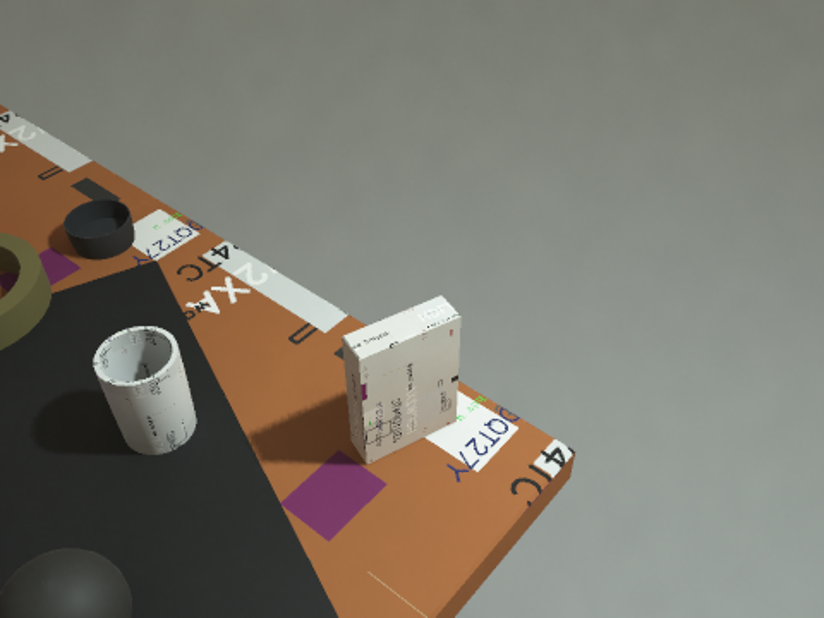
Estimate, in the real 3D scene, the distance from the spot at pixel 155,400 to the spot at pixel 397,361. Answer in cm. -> 13
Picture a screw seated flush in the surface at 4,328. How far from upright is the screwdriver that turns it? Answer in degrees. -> 90
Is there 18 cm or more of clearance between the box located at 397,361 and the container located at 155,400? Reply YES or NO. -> NO
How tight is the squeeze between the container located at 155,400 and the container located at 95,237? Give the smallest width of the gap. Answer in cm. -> 14
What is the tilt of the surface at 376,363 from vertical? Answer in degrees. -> 1
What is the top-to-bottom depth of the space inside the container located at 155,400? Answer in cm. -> 5
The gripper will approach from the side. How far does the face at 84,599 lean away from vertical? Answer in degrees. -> 52
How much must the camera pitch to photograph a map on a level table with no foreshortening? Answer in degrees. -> 46
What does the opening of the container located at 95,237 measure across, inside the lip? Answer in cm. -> 4
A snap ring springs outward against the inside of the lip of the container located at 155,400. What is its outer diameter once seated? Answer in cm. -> 4
